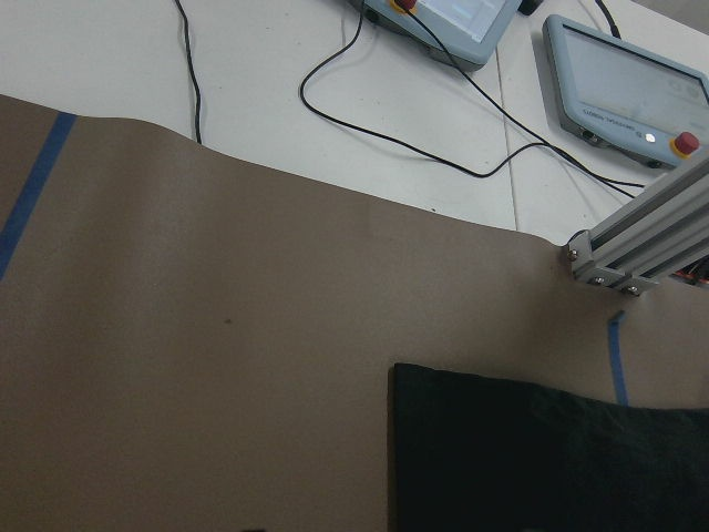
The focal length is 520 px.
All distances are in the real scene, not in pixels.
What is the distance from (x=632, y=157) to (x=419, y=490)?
1.939 feet

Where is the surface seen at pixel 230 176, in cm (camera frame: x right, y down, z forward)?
(-8.1, -6.1, 33.8)

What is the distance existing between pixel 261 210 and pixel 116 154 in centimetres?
9.4

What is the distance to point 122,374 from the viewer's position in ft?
0.860

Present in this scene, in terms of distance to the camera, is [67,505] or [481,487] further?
[481,487]

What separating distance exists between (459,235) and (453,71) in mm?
353

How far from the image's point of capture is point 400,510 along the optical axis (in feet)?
0.904

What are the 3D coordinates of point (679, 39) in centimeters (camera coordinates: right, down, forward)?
(57.7, -40.9, 91.1)

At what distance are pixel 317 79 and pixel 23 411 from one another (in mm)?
440

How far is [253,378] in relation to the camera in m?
0.284

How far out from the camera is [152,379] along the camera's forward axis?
0.266 meters

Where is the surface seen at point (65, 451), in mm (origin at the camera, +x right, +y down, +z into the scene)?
(-134, 85, 238)

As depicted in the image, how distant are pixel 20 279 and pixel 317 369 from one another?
0.163 meters

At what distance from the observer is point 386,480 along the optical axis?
0.284 meters

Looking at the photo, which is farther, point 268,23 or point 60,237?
point 268,23

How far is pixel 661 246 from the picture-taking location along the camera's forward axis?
35.2 cm

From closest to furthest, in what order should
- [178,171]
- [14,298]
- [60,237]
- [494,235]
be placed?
[14,298] → [60,237] → [178,171] → [494,235]

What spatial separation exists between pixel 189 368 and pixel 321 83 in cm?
38.8

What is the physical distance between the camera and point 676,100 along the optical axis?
750mm

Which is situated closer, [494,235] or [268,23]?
[494,235]

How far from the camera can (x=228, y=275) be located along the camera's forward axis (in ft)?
1.005

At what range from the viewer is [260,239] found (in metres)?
0.325

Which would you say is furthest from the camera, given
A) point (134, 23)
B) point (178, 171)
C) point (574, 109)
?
point (574, 109)
